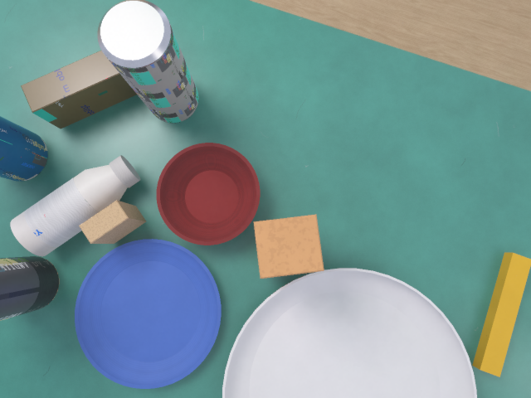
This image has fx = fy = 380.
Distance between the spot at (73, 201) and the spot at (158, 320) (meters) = 0.140
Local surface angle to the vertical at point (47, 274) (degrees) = 0
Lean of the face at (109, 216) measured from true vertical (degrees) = 90
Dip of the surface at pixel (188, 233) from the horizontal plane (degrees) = 57
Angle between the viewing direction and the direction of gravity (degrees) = 7
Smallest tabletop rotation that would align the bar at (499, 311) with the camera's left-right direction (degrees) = 70
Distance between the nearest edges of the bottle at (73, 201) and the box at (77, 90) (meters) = 0.061
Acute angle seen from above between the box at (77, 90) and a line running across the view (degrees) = 26
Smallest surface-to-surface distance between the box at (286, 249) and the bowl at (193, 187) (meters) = 0.007
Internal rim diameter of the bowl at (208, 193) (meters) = 0.092
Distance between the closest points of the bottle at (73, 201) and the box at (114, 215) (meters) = 0.005
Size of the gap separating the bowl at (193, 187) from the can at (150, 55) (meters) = 0.036
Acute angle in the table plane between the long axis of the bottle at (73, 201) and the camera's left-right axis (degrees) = 36
